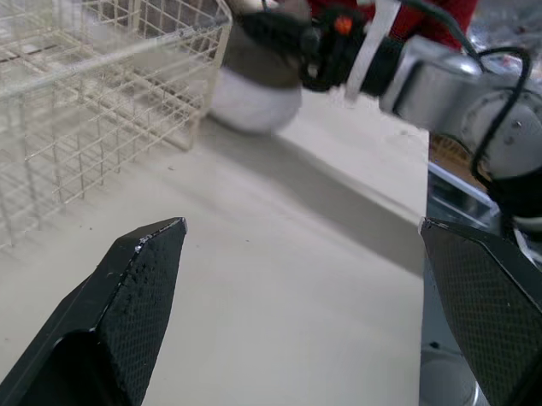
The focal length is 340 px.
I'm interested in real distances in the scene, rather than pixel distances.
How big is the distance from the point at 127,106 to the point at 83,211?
0.099m

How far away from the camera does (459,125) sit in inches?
9.57

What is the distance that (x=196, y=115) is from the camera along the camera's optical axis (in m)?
0.264

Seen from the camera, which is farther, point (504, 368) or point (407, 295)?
point (407, 295)

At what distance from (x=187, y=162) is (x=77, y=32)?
15.9cm

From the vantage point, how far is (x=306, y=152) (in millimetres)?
323

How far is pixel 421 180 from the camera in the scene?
0.369 metres

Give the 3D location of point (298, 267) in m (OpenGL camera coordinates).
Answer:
(0.019, -0.043, -0.229)

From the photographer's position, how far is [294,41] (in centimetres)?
24.8

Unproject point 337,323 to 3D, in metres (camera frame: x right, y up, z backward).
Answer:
(0.041, -0.075, -0.208)

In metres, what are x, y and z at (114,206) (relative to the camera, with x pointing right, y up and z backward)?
(-0.096, -0.002, -0.207)

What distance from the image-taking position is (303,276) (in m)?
0.224

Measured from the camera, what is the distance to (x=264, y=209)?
25.4cm

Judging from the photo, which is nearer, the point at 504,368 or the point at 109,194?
the point at 504,368

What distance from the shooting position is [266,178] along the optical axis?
0.278 metres

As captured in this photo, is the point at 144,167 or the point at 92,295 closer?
the point at 92,295

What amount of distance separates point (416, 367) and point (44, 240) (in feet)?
0.752

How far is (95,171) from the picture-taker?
0.730ft

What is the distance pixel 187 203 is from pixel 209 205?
0.015 metres

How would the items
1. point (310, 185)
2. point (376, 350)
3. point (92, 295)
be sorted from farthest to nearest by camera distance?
point (310, 185) → point (376, 350) → point (92, 295)

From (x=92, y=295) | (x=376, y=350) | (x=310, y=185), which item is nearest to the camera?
(x=92, y=295)

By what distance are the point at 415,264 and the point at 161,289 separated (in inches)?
9.58
